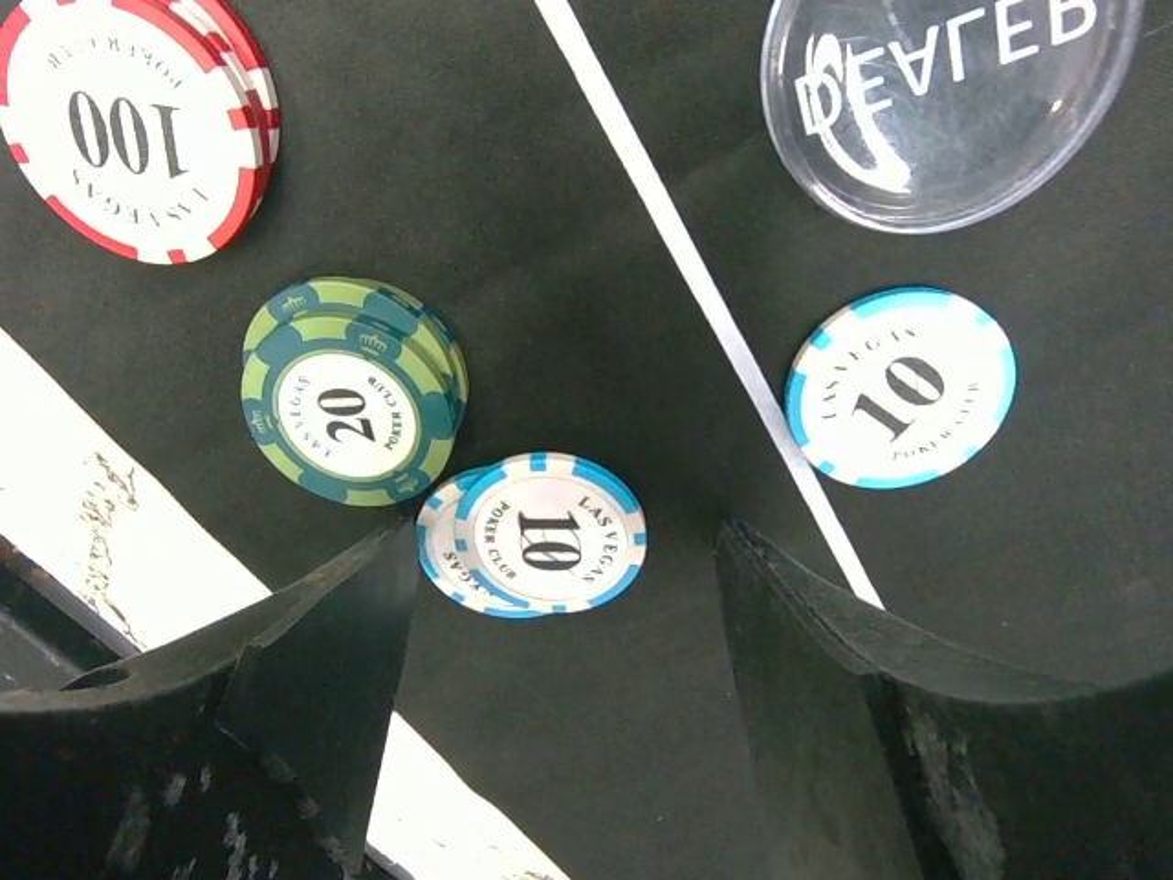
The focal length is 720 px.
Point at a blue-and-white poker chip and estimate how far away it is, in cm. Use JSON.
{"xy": [902, 384], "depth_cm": 12.9}
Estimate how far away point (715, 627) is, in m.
0.167
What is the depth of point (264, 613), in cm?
9.8
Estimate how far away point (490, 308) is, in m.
0.130
